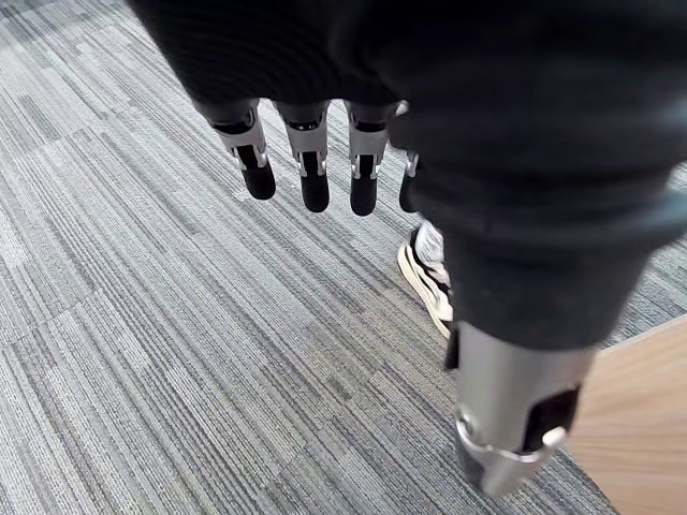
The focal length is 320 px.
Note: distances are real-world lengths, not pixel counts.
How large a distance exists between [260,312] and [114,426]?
0.264m

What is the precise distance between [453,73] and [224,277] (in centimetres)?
63.1

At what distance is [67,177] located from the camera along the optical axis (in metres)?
0.709

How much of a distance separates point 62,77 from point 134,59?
18.9 centimetres

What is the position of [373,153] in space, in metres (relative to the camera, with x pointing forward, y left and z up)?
(0.140, -0.008, 0.049)

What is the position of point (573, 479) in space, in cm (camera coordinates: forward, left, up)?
(48.9, -33.0, -31.9)

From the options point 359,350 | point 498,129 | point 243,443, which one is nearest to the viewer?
point 498,129

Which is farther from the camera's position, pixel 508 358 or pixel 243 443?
pixel 243 443

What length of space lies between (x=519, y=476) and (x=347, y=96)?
80mm

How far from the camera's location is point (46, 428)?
473 mm

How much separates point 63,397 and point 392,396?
20.02 inches

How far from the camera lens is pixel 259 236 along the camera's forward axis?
66.9 centimetres

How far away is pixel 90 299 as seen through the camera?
1.890 ft

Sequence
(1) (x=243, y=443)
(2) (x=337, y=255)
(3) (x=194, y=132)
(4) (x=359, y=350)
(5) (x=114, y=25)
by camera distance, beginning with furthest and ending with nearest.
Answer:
(5) (x=114, y=25) → (3) (x=194, y=132) → (2) (x=337, y=255) → (4) (x=359, y=350) → (1) (x=243, y=443)

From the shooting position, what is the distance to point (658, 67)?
0.034m

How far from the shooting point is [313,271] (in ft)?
2.092

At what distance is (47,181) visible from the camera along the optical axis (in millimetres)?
700

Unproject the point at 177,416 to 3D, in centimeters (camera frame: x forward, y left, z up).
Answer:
(49.7, 26.9, -22.8)

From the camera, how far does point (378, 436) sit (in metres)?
0.503

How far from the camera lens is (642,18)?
0.036 metres

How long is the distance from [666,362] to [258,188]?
359 mm

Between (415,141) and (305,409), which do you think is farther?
(305,409)
